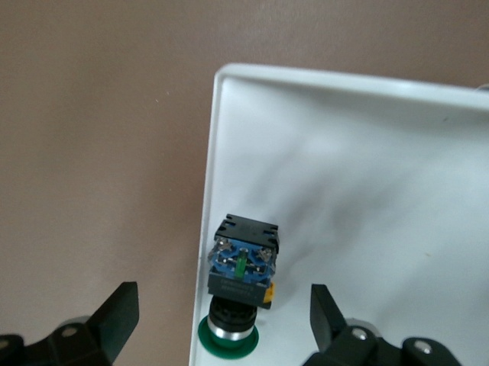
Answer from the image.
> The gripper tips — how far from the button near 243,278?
I'd put it at 19 mm.
